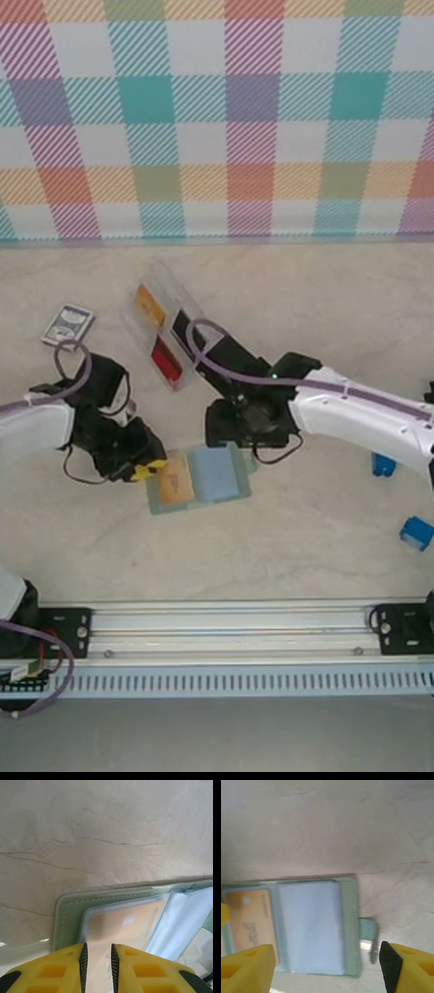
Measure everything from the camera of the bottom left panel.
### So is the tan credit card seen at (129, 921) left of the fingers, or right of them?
Should be right.

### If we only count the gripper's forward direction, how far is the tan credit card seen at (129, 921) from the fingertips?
Looks like 1.8 centimetres.

